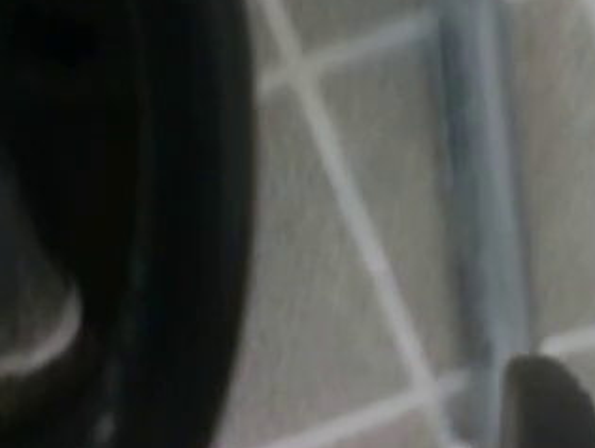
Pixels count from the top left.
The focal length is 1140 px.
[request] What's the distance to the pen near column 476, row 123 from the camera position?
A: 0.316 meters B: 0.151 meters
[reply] B
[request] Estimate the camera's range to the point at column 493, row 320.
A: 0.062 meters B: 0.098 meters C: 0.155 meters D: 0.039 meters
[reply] C
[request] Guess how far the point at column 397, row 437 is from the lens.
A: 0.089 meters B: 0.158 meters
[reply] B
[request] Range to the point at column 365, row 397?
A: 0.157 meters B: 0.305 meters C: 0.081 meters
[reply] A
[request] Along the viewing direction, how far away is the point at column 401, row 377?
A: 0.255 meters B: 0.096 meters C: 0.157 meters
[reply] C
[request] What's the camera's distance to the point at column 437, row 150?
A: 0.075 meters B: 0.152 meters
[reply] B
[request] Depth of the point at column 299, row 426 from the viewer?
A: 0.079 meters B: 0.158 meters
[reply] B
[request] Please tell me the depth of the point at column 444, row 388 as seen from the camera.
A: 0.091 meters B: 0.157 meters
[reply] B
